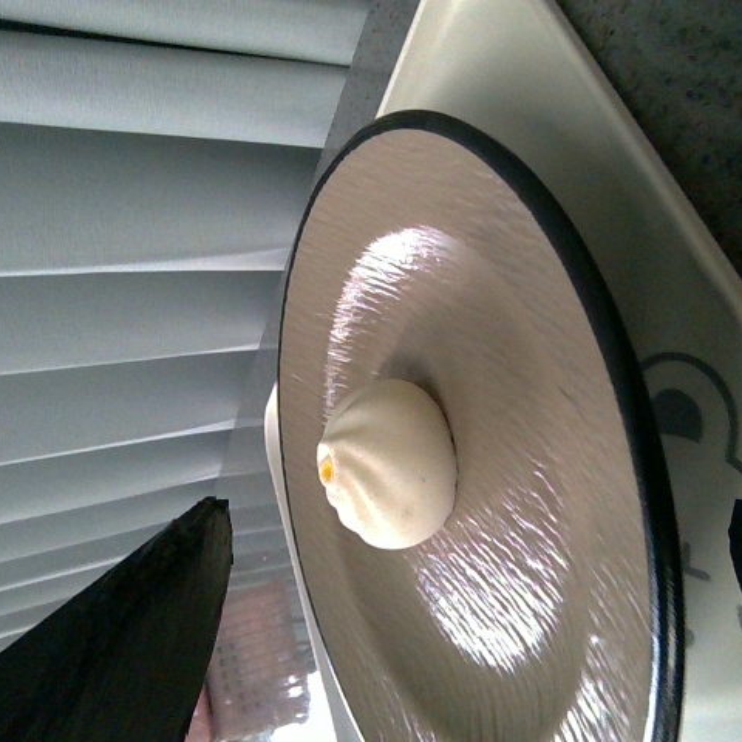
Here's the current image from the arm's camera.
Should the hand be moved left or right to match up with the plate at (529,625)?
right
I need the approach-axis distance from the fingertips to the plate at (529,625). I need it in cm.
3.6
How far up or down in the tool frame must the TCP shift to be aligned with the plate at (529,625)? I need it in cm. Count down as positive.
7.3
